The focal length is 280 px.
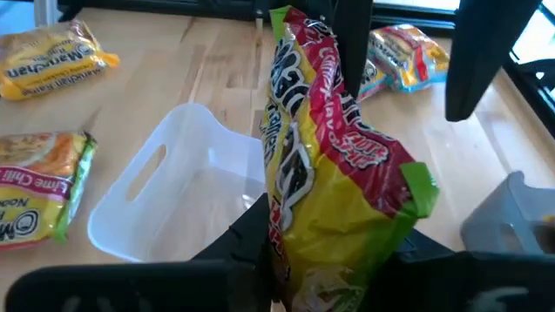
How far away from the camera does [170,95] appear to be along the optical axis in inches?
14.88

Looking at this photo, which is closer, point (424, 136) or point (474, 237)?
point (474, 237)

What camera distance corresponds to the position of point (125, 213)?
10.90 inches

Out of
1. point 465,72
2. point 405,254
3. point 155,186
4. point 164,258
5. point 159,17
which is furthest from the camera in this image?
point 159,17

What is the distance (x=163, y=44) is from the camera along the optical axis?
1.460ft

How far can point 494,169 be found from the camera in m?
0.335

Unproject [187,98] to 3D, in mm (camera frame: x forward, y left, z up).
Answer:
(376, 118, 75)

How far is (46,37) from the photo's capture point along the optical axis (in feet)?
1.238

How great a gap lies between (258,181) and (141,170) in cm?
12.6

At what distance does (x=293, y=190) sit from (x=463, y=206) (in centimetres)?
31.3

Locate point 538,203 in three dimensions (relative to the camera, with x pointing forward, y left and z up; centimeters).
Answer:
(25.1, -23.8, -4.4)

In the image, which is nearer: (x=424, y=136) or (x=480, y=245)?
(x=480, y=245)

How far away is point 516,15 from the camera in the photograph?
0.295ft

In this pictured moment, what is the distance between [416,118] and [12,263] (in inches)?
18.05

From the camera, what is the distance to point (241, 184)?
0.995ft

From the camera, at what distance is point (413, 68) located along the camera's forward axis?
39.3 centimetres

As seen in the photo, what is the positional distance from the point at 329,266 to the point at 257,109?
1.069 ft

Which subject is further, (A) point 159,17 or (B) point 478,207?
(A) point 159,17

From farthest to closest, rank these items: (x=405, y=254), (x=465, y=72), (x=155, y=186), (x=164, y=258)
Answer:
(x=155, y=186) > (x=164, y=258) > (x=465, y=72) > (x=405, y=254)

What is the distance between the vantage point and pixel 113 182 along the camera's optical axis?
296 millimetres

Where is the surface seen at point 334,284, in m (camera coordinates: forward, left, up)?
(0.062, -0.013, -0.029)

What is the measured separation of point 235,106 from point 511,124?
381mm

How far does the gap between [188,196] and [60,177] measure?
0.110 meters
